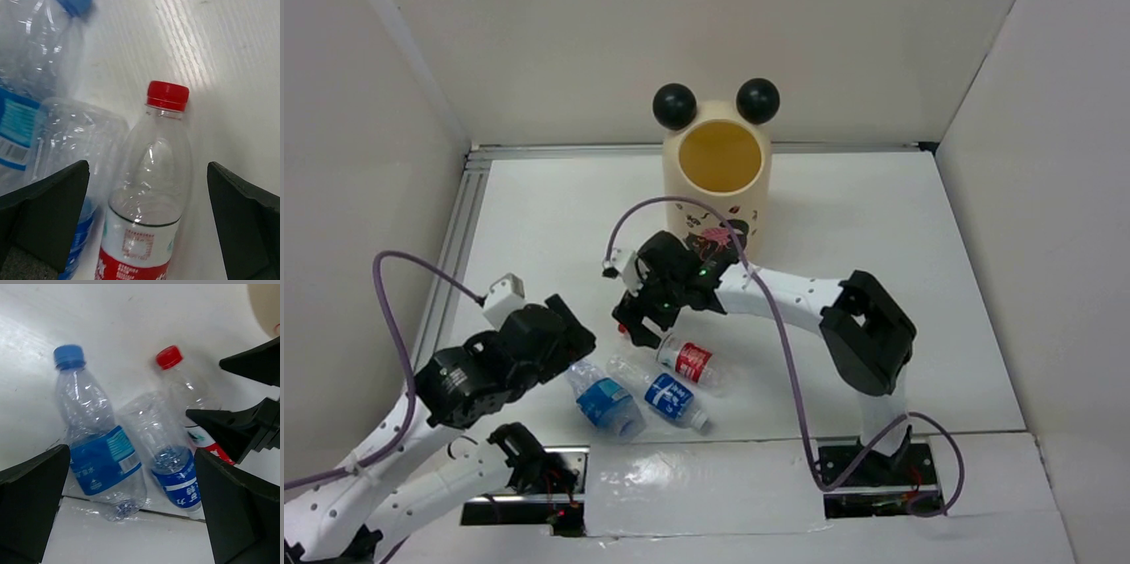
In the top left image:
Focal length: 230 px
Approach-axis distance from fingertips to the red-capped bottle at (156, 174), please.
1.0 centimeters ahead.
